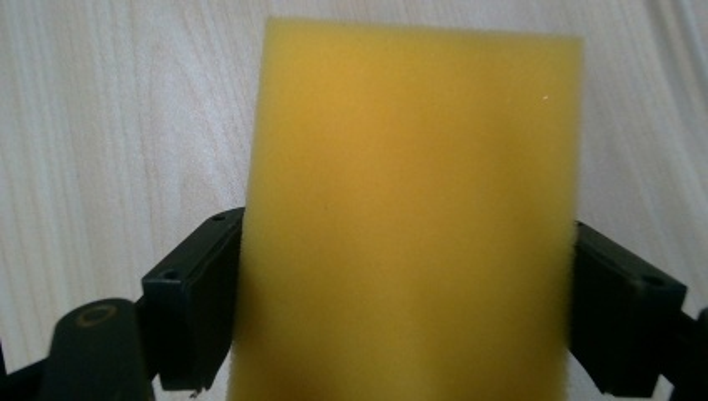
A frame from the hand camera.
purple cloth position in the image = Not in the image.
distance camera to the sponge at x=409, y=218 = 62 mm.
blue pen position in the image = No blue pen in view.
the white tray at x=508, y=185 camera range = Not visible.
